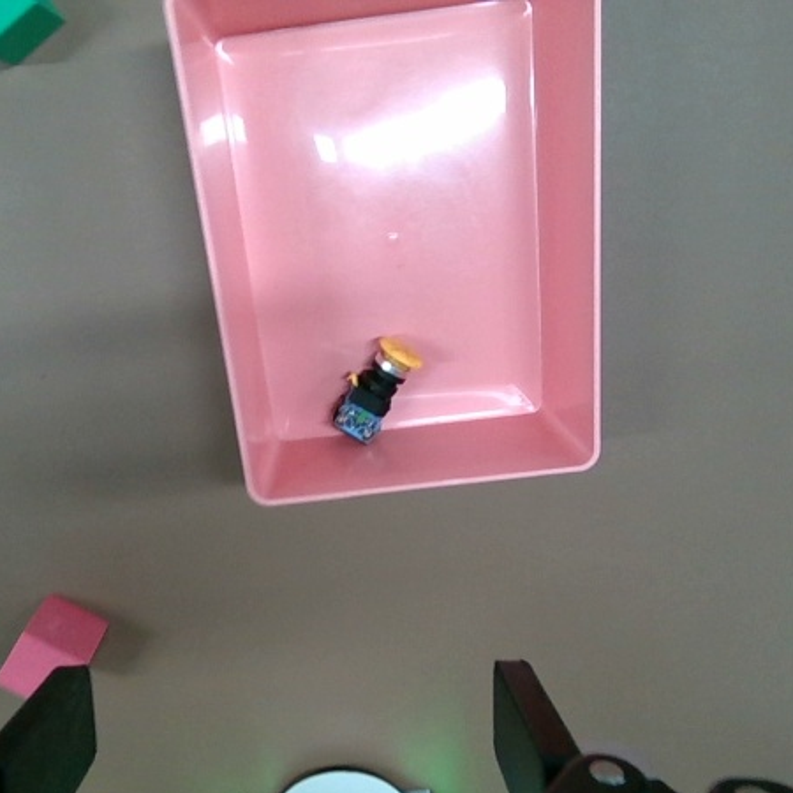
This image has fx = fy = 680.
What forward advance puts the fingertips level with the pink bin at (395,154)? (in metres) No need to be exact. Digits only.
0.35
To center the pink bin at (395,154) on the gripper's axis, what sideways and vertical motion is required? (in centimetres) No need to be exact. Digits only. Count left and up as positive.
-6, 22
